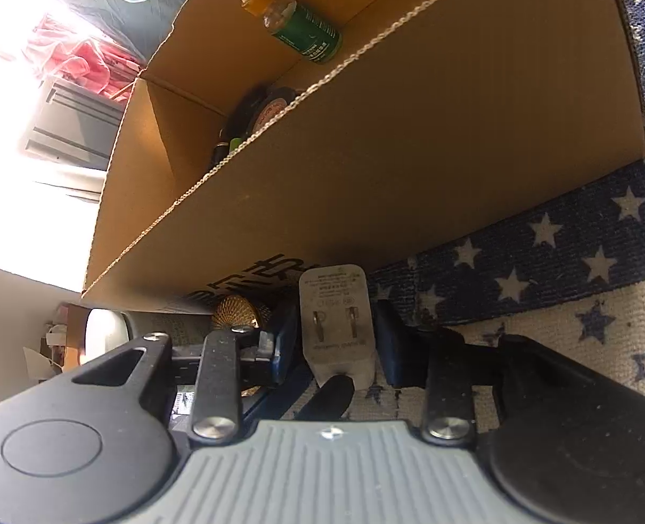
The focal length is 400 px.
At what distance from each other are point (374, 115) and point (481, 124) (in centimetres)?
3.1

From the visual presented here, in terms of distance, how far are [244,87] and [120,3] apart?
5.915 ft

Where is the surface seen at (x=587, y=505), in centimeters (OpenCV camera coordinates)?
(3.6, 3.5, 3.9)

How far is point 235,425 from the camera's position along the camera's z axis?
0.212ft

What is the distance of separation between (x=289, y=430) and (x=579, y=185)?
0.144 m

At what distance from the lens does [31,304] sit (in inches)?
41.70

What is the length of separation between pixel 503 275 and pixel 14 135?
148.8 centimetres

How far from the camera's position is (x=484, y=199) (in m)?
0.142

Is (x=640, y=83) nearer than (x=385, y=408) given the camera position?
Yes

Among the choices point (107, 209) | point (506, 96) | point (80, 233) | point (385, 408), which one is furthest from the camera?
point (80, 233)

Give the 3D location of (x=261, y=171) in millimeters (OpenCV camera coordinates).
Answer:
(-18, -27, 116)

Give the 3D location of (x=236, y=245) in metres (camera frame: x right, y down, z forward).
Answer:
(-0.036, -0.007, 0.166)

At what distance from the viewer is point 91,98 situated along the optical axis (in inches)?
51.55

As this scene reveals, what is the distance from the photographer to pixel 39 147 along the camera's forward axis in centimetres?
109.3

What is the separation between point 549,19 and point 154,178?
0.321 m

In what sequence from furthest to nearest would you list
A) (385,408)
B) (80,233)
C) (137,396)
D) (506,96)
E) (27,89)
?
1. (27,89)
2. (80,233)
3. (385,408)
4. (506,96)
5. (137,396)

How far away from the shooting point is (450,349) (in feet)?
0.286

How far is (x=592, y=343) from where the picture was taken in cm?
12.2

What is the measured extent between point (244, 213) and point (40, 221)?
117.7cm

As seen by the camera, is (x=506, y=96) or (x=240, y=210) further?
(x=240, y=210)

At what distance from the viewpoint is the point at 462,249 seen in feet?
0.580

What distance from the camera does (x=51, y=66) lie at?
158.2 centimetres

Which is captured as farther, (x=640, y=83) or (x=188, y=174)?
(x=188, y=174)
